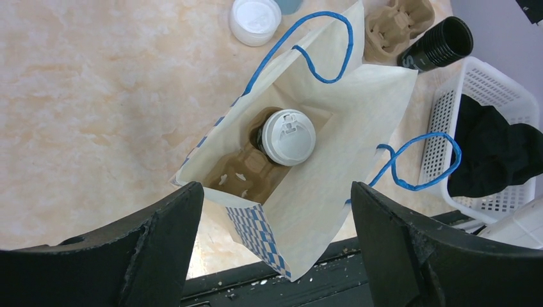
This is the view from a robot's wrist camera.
would 10 centimetres of forward travel leave the gripper short of the white lid at pixel (289, 134)
yes
how far is the white lid at pixel (289, 134) off the gripper centerline, left or right?
2.0 centimetres to the right
